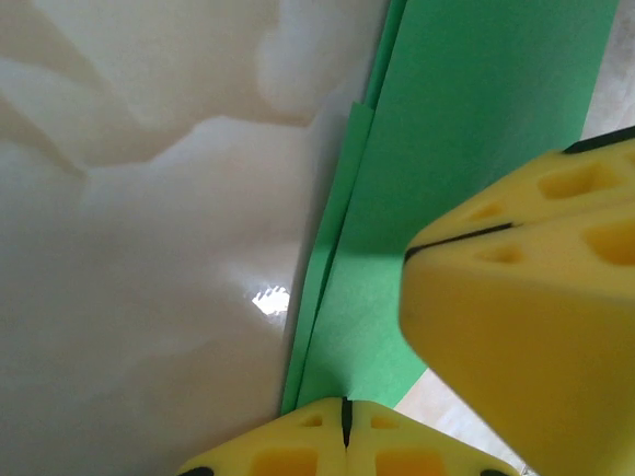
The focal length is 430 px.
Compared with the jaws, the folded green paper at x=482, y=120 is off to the right.
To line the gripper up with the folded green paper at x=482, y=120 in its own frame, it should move 31 mm to the right and 59 mm up.
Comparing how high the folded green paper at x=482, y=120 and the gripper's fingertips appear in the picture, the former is higher.
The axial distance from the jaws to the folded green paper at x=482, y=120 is 35 mm.
